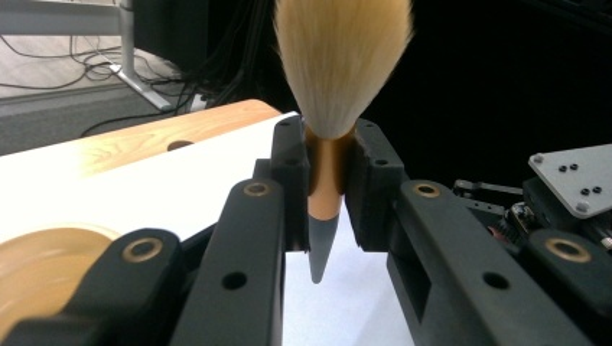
Prompt: What distance is the surface at (423, 222) from the camera at?
Response: Around 0.068 m

Prompt: How far is the surface at (81, 149) from where the picture was taken?
Response: Around 0.416 m

Prompt: What's the distance to the brush @ (332, 108) from the camera position?
Response: Around 0.089 m

